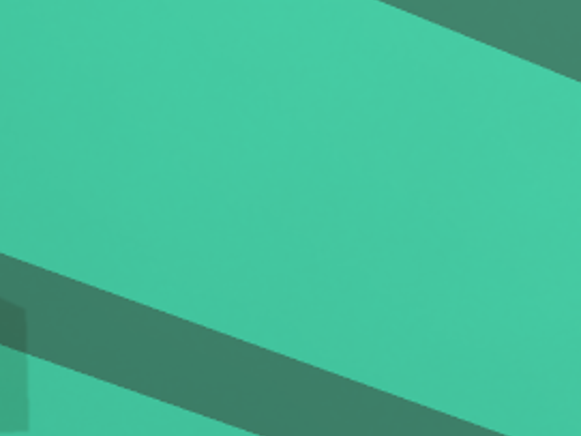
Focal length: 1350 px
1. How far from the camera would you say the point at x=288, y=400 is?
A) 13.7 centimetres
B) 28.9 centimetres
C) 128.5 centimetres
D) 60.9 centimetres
A)
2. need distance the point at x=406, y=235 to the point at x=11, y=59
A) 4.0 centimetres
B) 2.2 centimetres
A)
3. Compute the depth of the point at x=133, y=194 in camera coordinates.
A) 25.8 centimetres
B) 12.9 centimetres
B)
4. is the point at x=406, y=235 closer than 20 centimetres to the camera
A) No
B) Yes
B)
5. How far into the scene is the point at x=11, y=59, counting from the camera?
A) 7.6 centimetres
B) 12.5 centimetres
B)
